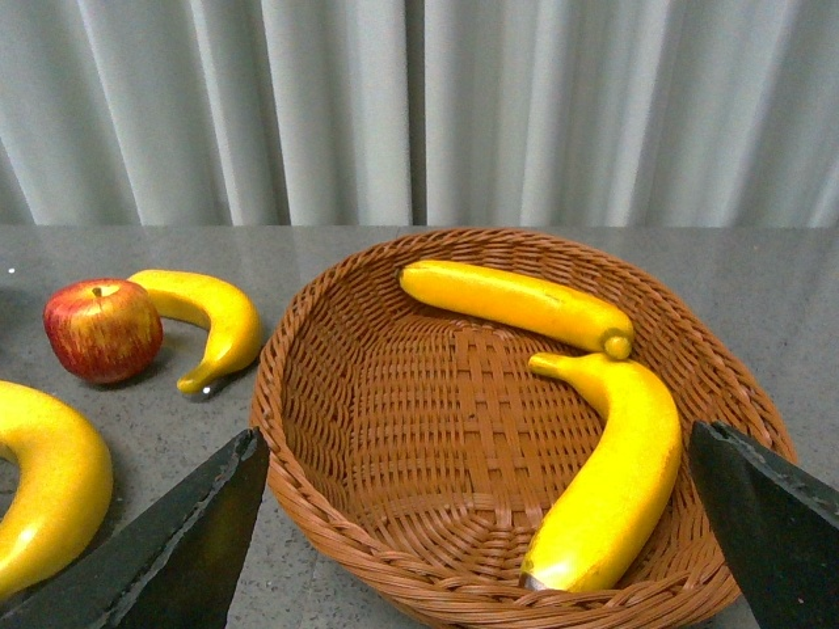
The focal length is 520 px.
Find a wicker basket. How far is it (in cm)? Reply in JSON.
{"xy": [424, 455], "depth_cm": 29.6}
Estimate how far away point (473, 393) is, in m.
0.34
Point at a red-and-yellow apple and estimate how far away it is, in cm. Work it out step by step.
Position in the image: (102, 326)
Edge pixels: (85, 281), (124, 378)
Apparent span = sqrt((124 - 85)^2 + (378 - 281)^2) = 105 px
Physical span: about 7.2 cm
Depth = focal length * physical span / apparent span = 520 * 7.2 / 105 = 35.7 cm
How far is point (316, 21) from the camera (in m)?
0.57
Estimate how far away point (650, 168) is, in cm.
63.1
